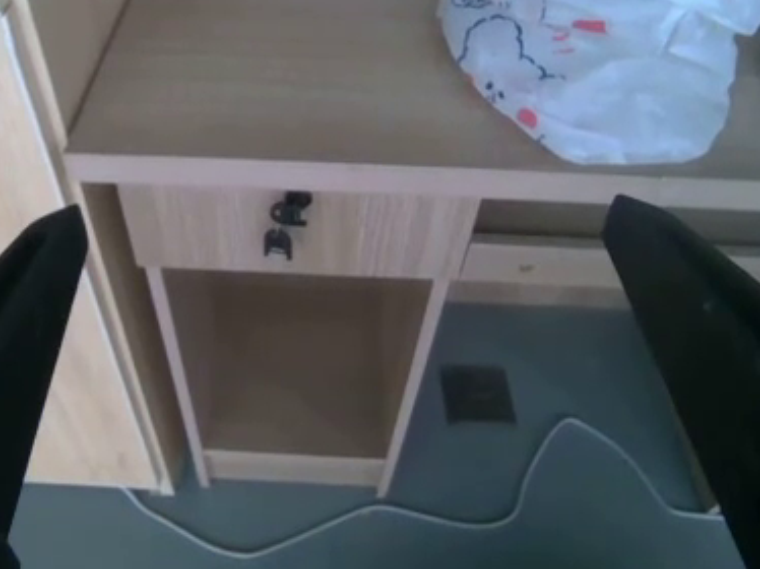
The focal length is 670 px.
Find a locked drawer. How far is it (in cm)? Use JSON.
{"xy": [372, 236], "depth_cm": 53.8}
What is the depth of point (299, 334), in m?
1.00
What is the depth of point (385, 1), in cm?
60.8
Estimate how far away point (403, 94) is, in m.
0.52
